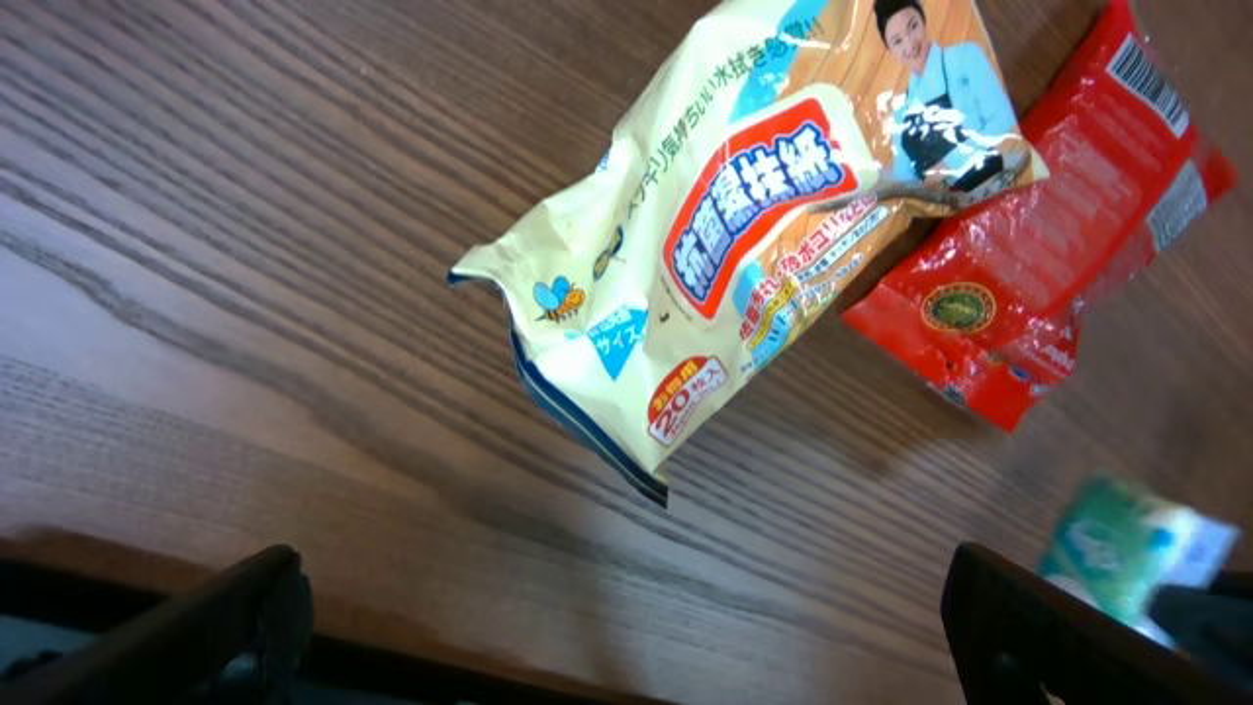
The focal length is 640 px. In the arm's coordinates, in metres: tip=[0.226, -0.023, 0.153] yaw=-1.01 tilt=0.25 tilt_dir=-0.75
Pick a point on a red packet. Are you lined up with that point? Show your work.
Red packet: pixel (972, 310)
Spot straight below the gripper: (534, 314)
Offset right in the picture ~ 0.187 m
Offset up in the picture ~ -0.017 m
Picture right, in the arm's axes = (cos(yaw), sin(yaw)) = (cos(-1.01), sin(-1.01)) = (0.532, -0.847)
Picture up, in the arm's axes = (-sin(yaw), cos(yaw)) = (0.847, 0.532)
Move = offset right * picture right + offset up * picture up = 0.187 * (0.532, -0.847) + (-0.017) * (0.847, 0.532) = (0.085, -0.167) m
New position = tip + move = (0.226, -0.023) + (0.085, -0.167) = (0.311, -0.190) m
Distance to move = sqrt(0.085**2 + (-0.167)**2) = 0.187 m
Lined up (within 0.02 m)? 0.187 >= 0.02, so no
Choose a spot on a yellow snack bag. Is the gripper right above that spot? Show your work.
Yellow snack bag: pixel (819, 126)
Spot straight below the gripper: (534, 314)
Offset right in the picture ~ 0.097 m
Offset up in the picture ~ 0.057 m
Picture right, in the arm's axes = (cos(yaw), sin(yaw)) = (cos(-1.01), sin(-1.01)) = (0.532, -0.847)
Picture up, in the arm's axes = (-sin(yaw), cos(yaw)) = (0.847, 0.532)
Move = offset right * picture right + offset up * picture up = 0.097 * (0.532, -0.847) + 0.057 * (0.847, 0.532) = (0.100, -0.052) m
New position = tip + move = (0.226, -0.023) + (0.100, -0.052) = (0.326, -0.075) m
Distance to move = sqrt(0.100**2 + (-0.052)**2) = 0.113 m
Lined up (within 0.02 m)? 0.113 >= 0.02, so no
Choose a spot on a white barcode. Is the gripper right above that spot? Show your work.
White barcode: pixel (1132, 69)
Spot straight below the gripper: (534, 314)
Offset right in the picture ~ 0.239 m
Offset up in the picture ~ 0.078 m
Picture right, in the arm's axes = (cos(yaw), sin(yaw)) = (cos(-1.01), sin(-1.01)) = (0.532, -0.847)
Picture up, in the arm's axes = (-sin(yaw), cos(yaw)) = (0.847, 0.532)
Move = offset right * picture right + offset up * picture up = 0.239 * (0.532, -0.847) + 0.078 * (0.847, 0.532) = (0.193, -0.161) m
New position = tip + move = (0.226, -0.023) + (0.193, -0.161) = (0.419, -0.184) m
Distance to move = sqrt(0.193**2 + (-0.161)**2) = 0.251 m
Lined up (within 0.02 m)? 0.251 >= 0.02, so no
